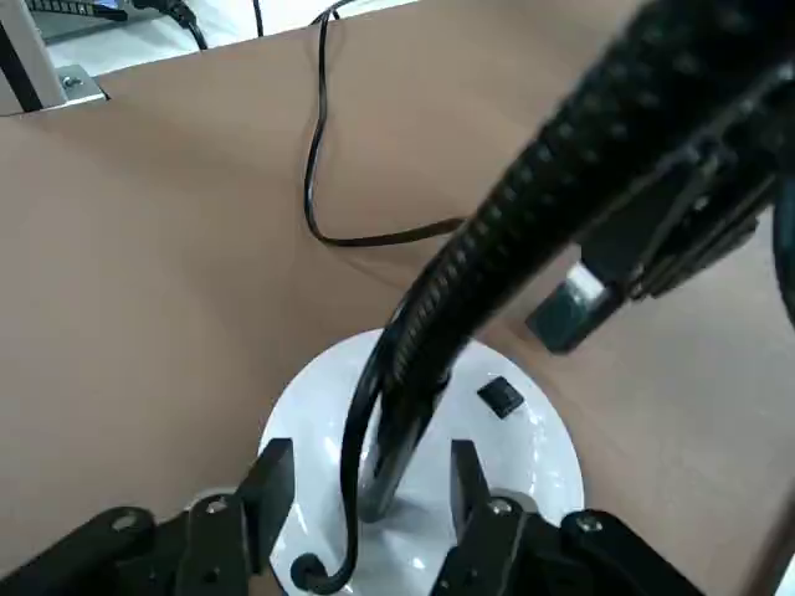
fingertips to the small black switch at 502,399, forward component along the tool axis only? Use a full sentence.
The along-axis distance from the fingertips to the small black switch at 502,399 works out to 6 cm.
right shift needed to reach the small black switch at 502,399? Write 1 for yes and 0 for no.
1
